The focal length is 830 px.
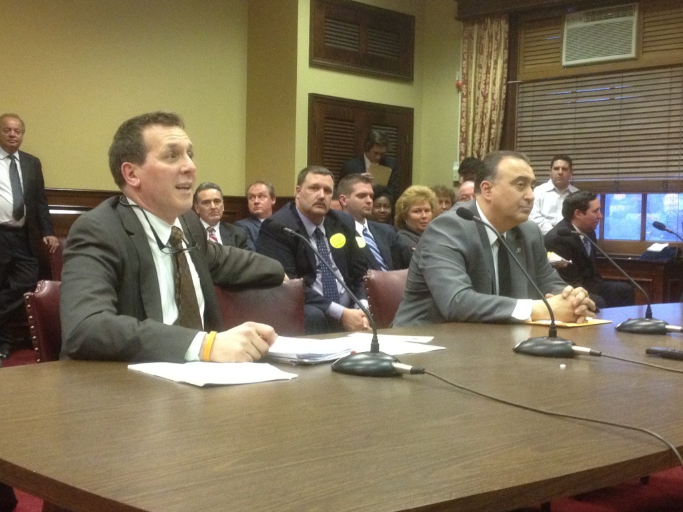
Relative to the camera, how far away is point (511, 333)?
2227 mm

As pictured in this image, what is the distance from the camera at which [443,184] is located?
305 inches

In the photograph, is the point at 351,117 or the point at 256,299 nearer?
the point at 256,299

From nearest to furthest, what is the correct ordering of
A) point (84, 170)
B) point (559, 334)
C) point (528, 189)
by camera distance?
point (559, 334) < point (528, 189) < point (84, 170)

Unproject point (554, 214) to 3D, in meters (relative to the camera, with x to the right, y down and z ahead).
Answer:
(1.71, -0.33, 6.65)

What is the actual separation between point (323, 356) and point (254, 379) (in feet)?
0.80

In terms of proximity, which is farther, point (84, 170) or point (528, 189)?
point (84, 170)

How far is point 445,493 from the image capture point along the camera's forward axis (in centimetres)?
89

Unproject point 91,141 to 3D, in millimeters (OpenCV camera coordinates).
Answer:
(-1919, -884, 6371)

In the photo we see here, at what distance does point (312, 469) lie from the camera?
951mm

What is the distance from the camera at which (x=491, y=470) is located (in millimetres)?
975

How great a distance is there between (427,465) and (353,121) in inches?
251

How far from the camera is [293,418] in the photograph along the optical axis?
1.21 meters

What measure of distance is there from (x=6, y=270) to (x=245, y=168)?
7.94 feet

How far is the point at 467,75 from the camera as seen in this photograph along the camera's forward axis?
7410mm

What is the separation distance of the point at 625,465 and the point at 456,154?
6.75 metres

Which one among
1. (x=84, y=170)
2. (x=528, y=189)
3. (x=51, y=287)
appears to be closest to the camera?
(x=51, y=287)

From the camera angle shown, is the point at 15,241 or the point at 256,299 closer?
the point at 256,299

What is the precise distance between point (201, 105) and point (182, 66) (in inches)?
13.9

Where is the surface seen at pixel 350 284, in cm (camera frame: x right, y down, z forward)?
(4, 14, 410)

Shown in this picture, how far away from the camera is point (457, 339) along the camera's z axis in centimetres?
208

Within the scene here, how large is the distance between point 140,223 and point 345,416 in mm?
1029

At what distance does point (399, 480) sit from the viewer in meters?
0.92
